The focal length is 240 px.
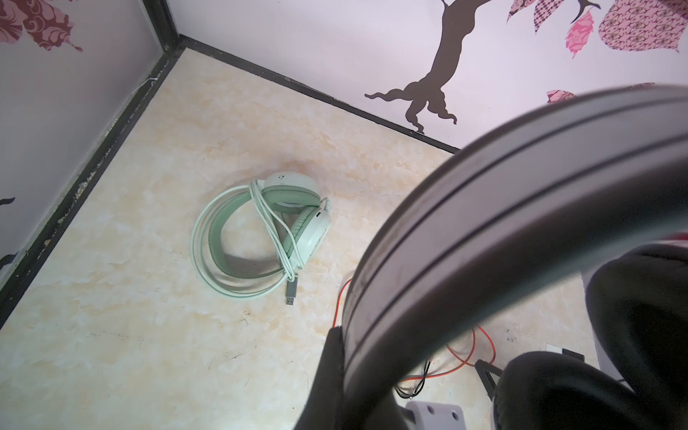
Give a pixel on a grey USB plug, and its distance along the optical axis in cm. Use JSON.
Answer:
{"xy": [291, 294], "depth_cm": 42.1}

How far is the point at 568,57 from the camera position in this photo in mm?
469

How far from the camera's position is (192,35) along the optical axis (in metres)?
0.545

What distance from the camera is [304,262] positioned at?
38.7cm

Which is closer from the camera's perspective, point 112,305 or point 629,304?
point 629,304

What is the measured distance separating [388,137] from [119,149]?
54.6 centimetres

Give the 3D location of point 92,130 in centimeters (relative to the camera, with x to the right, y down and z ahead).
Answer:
(-46.5, -12.5, 43.7)

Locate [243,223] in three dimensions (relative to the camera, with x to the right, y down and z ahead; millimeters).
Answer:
(-193, 33, 443)

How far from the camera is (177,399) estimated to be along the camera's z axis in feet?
1.112

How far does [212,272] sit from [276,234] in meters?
0.133

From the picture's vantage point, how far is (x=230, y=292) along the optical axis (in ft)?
1.278

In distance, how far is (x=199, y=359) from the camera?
14.18 inches

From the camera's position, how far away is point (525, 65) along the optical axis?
1.621 ft

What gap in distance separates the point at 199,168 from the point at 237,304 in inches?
9.58

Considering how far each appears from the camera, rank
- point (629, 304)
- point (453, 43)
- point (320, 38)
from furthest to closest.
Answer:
point (320, 38)
point (453, 43)
point (629, 304)

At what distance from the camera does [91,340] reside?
1.092ft

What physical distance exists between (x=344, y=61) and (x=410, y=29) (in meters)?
0.152

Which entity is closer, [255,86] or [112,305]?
[112,305]
